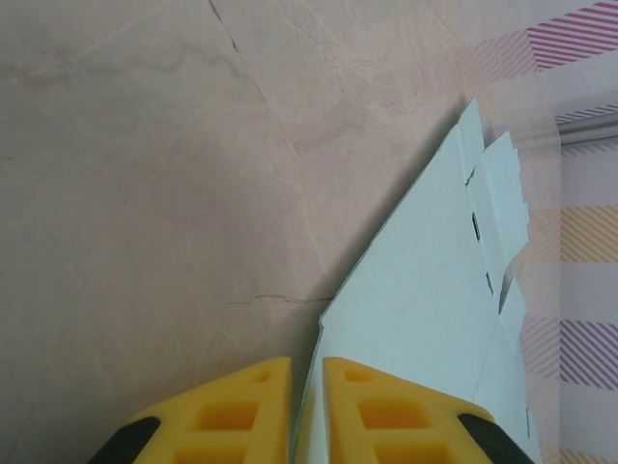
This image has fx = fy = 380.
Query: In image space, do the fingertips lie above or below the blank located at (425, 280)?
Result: Below.
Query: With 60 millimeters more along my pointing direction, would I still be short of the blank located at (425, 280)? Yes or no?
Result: Yes.
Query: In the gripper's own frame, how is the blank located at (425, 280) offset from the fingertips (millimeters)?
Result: 56 millimeters right, then 24 millimeters down, then 80 millimeters forward.
